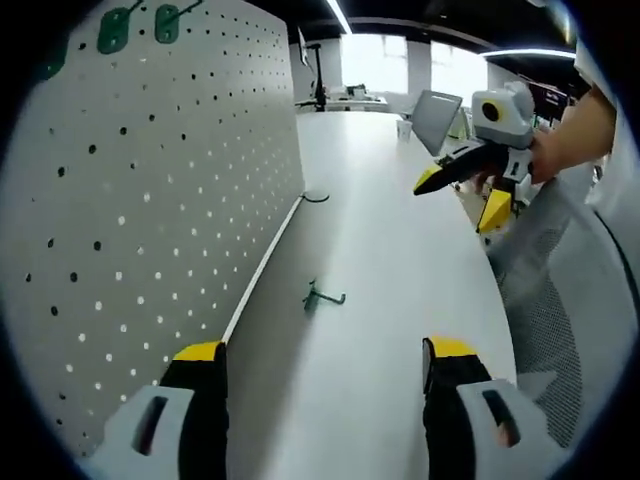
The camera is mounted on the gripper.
need distance the pegboard at (150,200) to the white table at (399,250)
[A] 7.9 cm
[B] 15.6 cm
[C] 30.9 cm
-> C
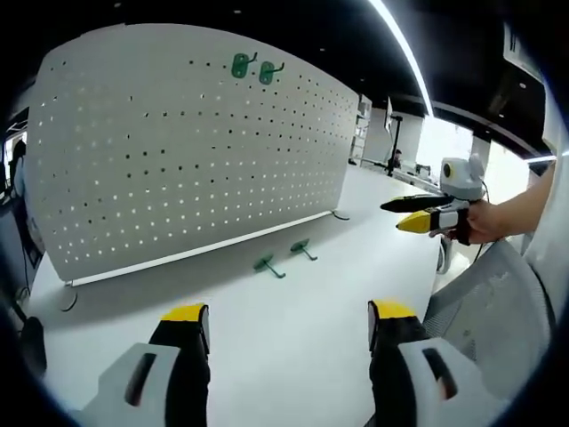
need distance the spot at (311,108) to the wide white pegboard at (179,151)
[A] 43.7 cm
[B] 27.2 cm
-> B
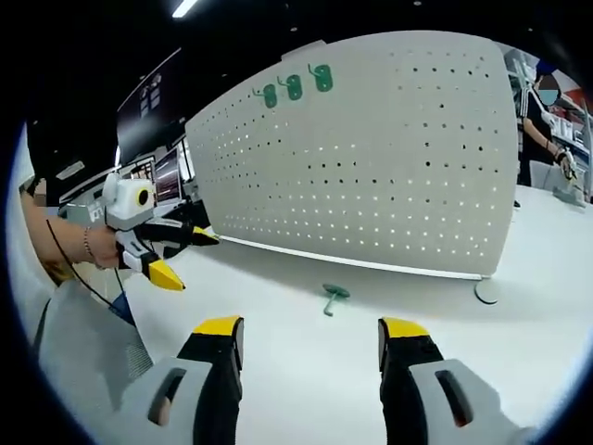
need distance the table at (305,370) to the pegboard at (371,158)
[A] 50.5 cm
[B] 15.7 cm
[C] 8.8 cm
[D] 28.2 cm
-> D
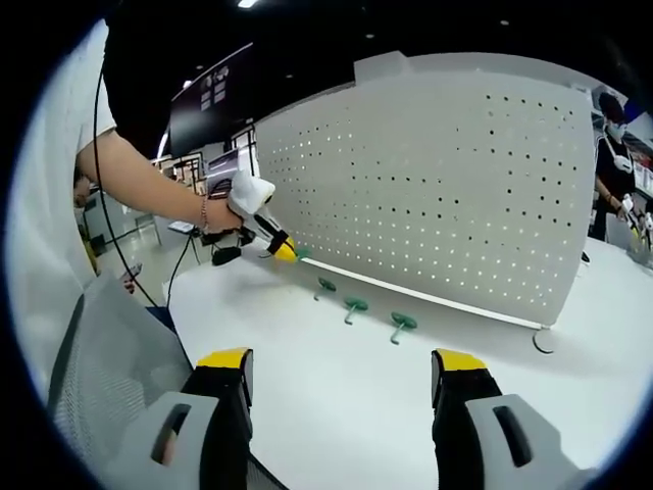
need distance the spot at (398,147) to the pegboard at (439,204)
[A] 20.3 cm
[B] 10.7 cm
[C] 38.6 cm
-> B
